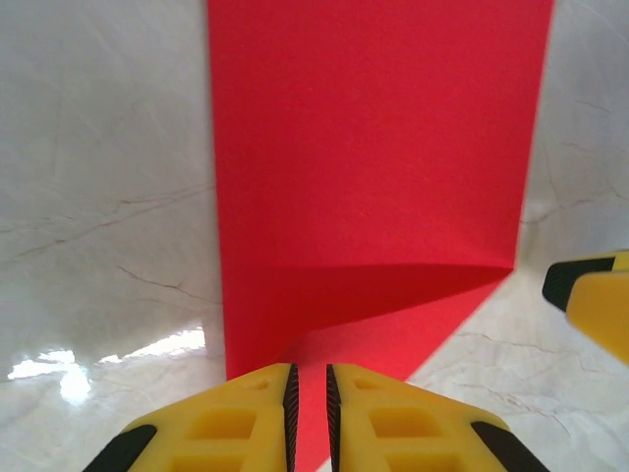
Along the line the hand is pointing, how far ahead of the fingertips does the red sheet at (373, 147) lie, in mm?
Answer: About 54 mm.
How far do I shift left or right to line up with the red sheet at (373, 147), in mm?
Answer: 20 mm right.
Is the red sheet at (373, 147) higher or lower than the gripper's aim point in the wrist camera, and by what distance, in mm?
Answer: 44 mm up.
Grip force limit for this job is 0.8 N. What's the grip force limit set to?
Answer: 0.8 N
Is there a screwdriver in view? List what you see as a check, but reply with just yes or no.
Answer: No
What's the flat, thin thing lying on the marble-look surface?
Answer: It looks like a red sheet of paper with a fold in it.
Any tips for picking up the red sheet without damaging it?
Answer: Pinch it gently by the raised folded part and lift slowly so it doesn't crease or tear.
